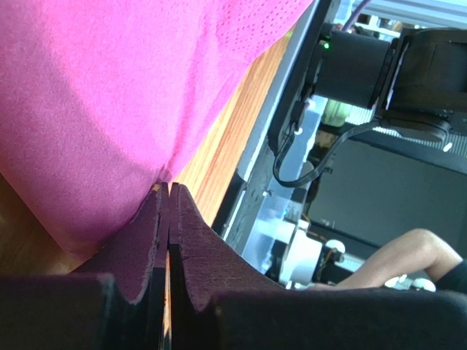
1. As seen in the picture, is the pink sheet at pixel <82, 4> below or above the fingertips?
above
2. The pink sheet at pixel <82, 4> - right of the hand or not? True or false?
false
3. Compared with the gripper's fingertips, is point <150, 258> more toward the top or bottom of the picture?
bottom
